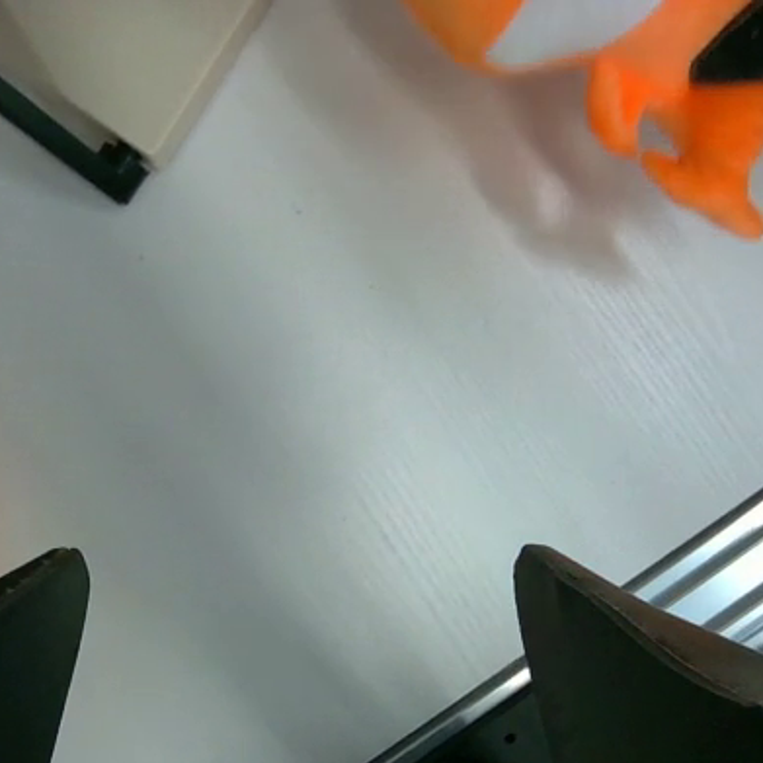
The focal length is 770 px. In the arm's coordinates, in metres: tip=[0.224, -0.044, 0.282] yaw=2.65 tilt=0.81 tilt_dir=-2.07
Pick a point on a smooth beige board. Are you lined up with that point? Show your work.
Smooth beige board: at (397, 336)
Where the gripper would land if it went straight down: (301, 473)
Offset right in the picture ≈ 0.053 m
Offset up in the picture ≈ 0.073 m
Picture right, in the arm's axes = (cos(yaw), sin(yaw)) = (cos(2.65), sin(2.65)) = (-0.882, 0.472)
Picture up, in the arm's axes = (-sin(yaw), cos(yaw)) = (-0.472, -0.882)
Move = offset right × picture right + offset up × picture up = 0.053 × (-0.882, 0.472) + 0.073 × (-0.472, -0.882) = (-0.081, -0.039) m
Goal = tip + move = (0.224, -0.044) + (-0.081, -0.039) = (0.143, -0.083) m
Distance to move = √((-0.081)² + (-0.039)²) = 0.090 m
Lined up (within 0.02 m)? 0.090 ≥ 0.02, so no
